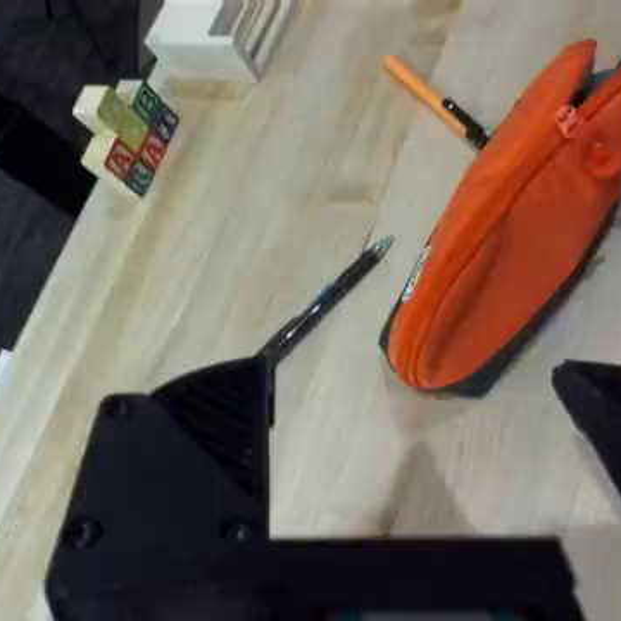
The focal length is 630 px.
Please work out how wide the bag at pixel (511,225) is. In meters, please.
0.092m.
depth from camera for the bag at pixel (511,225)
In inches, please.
13.5in.
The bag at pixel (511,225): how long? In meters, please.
0.213m.
